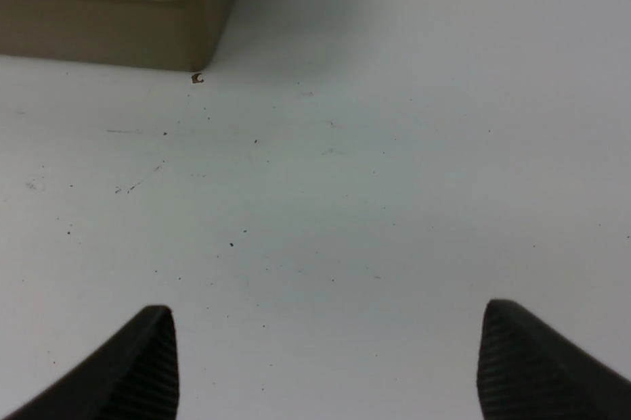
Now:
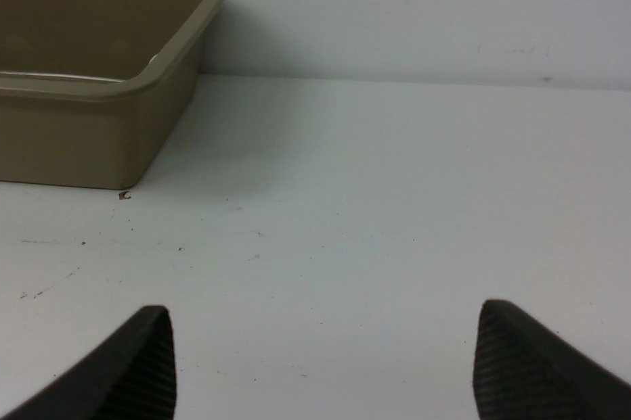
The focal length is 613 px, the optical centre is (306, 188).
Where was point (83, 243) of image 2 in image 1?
[163, 134]
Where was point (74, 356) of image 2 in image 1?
[169, 252]
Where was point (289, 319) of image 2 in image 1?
[361, 220]
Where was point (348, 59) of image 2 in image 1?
out of view
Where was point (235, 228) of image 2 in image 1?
[307, 118]
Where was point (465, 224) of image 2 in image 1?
[544, 112]
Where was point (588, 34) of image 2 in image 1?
out of view
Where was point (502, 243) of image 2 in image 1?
[581, 135]
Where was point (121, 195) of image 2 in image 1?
[194, 78]
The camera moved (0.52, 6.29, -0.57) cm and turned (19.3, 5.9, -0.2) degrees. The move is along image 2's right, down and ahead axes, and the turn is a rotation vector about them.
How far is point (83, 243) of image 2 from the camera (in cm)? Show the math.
Match in image 1: (163, 134)
Lens distortion: small
Without the rotation = (163, 134) rotated by (-19.3, -5.9, 0.2) degrees = (89, 345)
Disparity in y = 345 - 243 = 102 px
Pixels from centre = 345 - 188 = 157 px
Depth = (focal length × move down - pixels from centre × move ahead) / disparity = (613 × 6.29 - 157 × (-0.57)) / 102 = (3855.77 - (-89.49)) / 102 = 3945.26 / 102 = 38.7 cm
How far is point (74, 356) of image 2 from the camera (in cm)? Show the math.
Match in image 1: (169, 252)
Lens distortion: small
Without the rotation = (169, 252) rotated by (-19.3, -5.9, 0.2) degrees = (82, 483)
Disparity in y = 483 - 356 = 127 px
Pixels from centre = 483 - 188 = 295 px
Depth = (focal length × move down - pixels from centre × move ahead) / disparity = (613 × 6.29 - 295 × (-0.57)) / 127 = (3855.77 - (-168.15)) / 127 = 4023.92 / 127 = 31.7 cm
